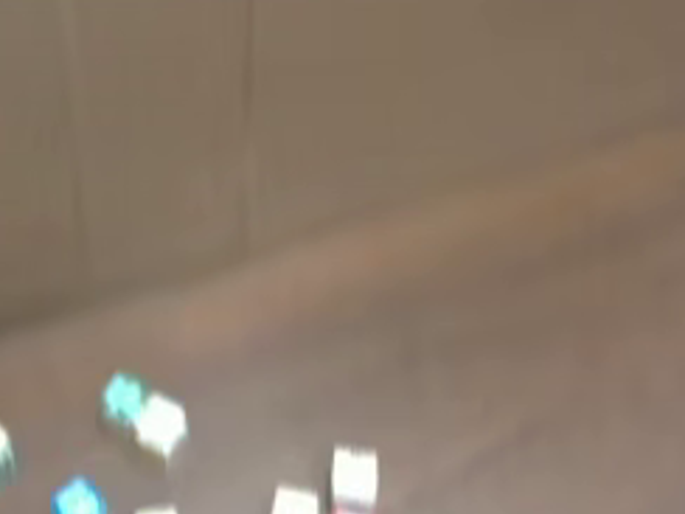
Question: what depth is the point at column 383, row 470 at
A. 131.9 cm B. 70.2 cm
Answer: B

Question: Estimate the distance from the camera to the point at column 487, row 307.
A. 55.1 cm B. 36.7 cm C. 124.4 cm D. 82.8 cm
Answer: D

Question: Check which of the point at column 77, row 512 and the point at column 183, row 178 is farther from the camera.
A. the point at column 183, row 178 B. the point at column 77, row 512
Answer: A

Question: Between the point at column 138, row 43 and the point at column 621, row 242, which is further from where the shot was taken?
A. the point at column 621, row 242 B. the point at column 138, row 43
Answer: A

